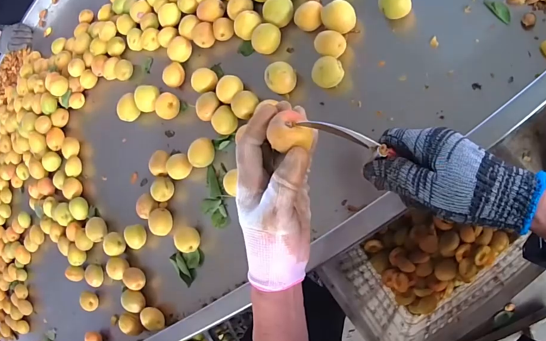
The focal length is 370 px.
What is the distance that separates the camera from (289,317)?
31.4 centimetres

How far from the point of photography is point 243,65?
53.2 centimetres

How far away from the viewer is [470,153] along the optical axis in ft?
0.771

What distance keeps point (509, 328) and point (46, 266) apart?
42.86 inches

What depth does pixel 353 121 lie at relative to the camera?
1.450ft

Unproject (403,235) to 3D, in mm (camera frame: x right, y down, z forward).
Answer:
(273, 140, 729)

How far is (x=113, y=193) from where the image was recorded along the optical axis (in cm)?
66.4

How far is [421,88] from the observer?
0.407 m

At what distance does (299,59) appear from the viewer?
1.632 feet

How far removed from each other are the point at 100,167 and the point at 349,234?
52.7 centimetres

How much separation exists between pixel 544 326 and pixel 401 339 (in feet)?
1.142

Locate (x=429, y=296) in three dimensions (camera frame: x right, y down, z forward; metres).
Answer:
(0.328, 0.272, 0.695)

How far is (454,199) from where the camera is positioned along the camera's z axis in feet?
0.759

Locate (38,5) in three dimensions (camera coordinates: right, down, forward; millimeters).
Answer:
(-741, -498, 880)

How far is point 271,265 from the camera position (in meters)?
0.301
